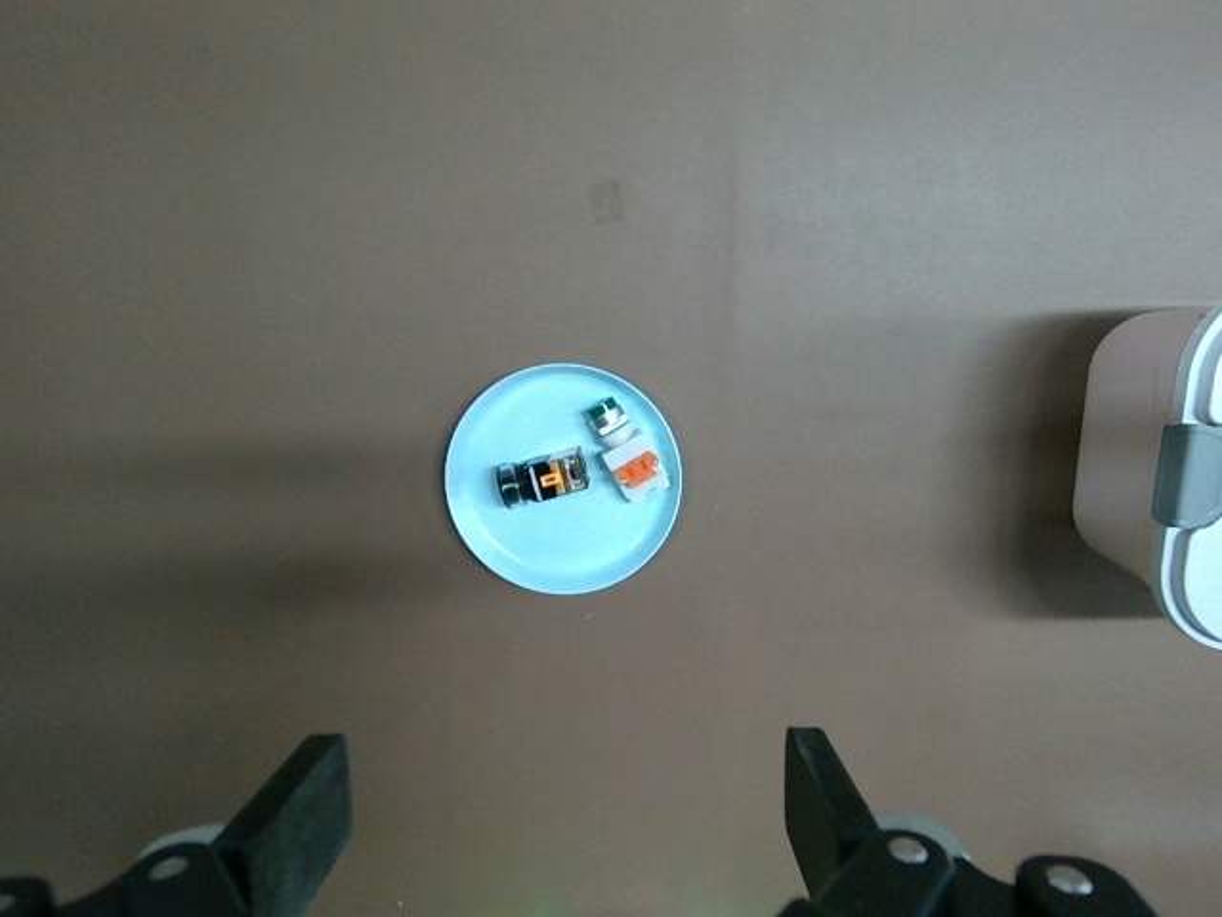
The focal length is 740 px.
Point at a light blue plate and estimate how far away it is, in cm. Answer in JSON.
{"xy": [554, 566], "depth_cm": 60.3}
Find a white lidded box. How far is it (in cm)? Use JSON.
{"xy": [1194, 480], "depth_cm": 44.2}
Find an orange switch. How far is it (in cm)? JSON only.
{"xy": [543, 480], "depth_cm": 55.9}
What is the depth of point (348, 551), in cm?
59.9
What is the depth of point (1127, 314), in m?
0.574
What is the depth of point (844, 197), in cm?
55.4
